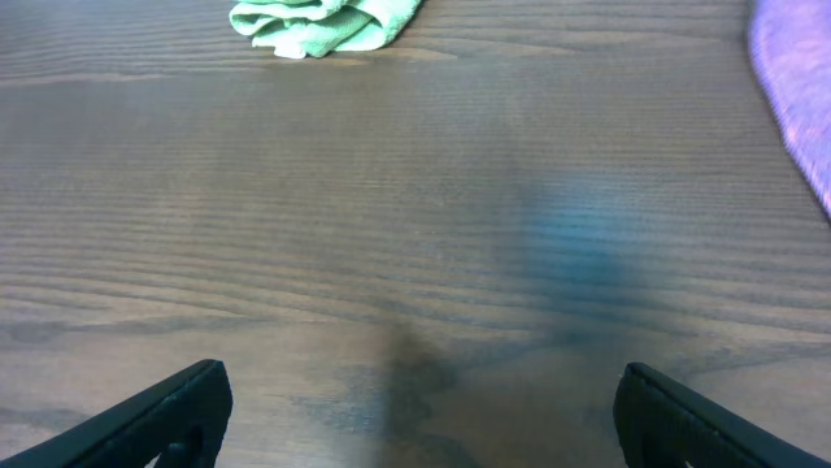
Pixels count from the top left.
Measured from the fingertips, the green cloth at pixel [313, 27] is 26.5 cm away.
Measured from the fingertips, the purple cloth at pixel [792, 21] is 31.4 cm away.
